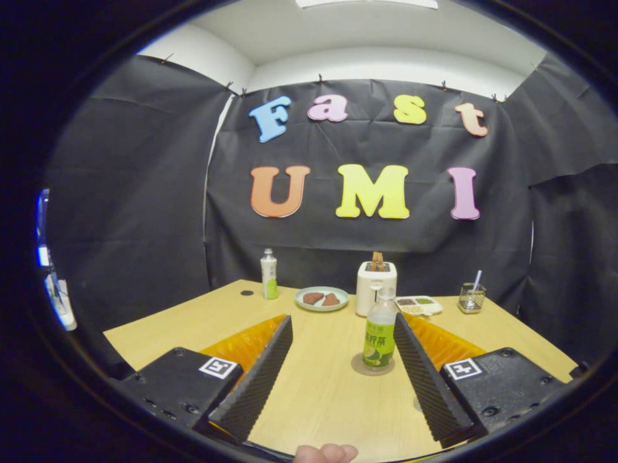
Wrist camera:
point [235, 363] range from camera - 7.4 cm
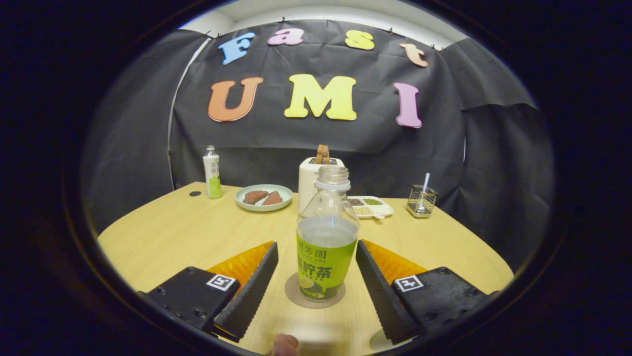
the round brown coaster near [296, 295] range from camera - 17.1 cm
